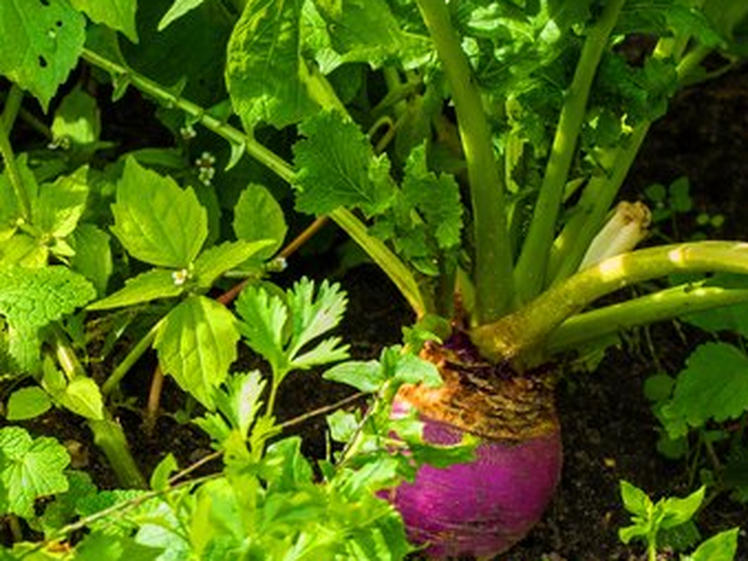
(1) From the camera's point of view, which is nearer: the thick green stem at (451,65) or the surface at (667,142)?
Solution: thick green stem at (451,65)
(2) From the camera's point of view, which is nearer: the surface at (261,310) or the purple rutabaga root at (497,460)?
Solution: surface at (261,310)
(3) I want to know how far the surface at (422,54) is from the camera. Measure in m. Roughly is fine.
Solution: 1.5
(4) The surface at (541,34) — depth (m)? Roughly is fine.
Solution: 1.5
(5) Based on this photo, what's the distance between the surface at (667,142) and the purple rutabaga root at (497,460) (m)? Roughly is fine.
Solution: 0.5
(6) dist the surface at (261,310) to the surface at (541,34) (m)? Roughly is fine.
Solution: 0.3
